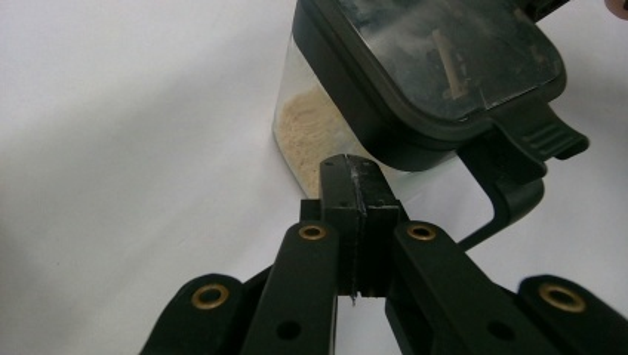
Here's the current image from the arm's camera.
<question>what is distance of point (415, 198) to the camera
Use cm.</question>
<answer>17.5</answer>
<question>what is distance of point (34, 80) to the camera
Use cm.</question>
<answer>15.3</answer>
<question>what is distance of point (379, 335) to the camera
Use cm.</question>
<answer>14.1</answer>
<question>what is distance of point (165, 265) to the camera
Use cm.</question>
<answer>13.3</answer>
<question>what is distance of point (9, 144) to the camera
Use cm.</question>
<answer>13.9</answer>
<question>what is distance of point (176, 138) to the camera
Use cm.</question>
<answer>15.7</answer>
